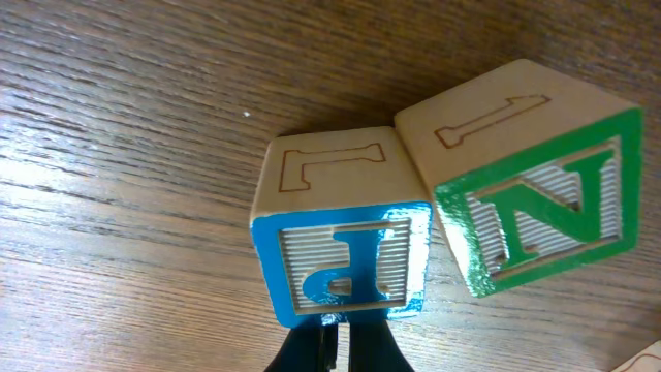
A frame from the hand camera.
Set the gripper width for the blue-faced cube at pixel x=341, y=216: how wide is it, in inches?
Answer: ~1.2 inches
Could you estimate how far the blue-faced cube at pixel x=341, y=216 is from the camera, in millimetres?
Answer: ~53 millimetres
